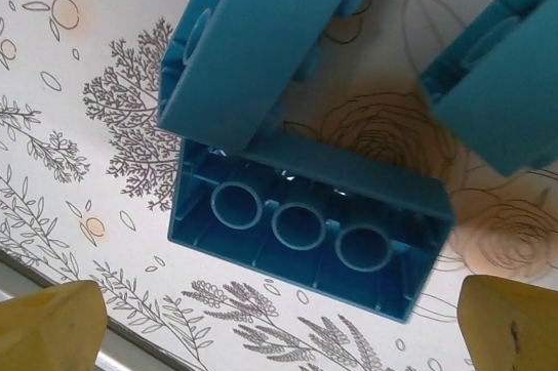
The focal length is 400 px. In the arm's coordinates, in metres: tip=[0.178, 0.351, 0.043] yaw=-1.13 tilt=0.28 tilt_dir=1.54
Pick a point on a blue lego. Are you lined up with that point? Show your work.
Blue lego: pixel (346, 225)
Spot straight below the gripper: (288, 277)
Error right in the image ≈ 0.013 m
Error up in the image ≈ 0.016 m
Image right, in the arm's axes = (cos(yaw), sin(yaw)) = (cos(-1.13), sin(-1.13)) = (0.427, -0.904)
Image up, in the arm's axes = (-sin(yaw), cos(yaw)) = (0.904, 0.427)
Move = error right × image right + error up × image up = 0.013 × (0.427, -0.904) + 0.016 × (0.904, 0.427) = (0.020, -0.005) m
Target = tip + move = (0.178, 0.351) + (0.020, -0.005) = (0.198, 0.346) m
Distance to move = √(0.020² + (-0.005)²) = 0.021 m
Lined up (within 0.02 m)? 0.021 ≥ 0.02, so no
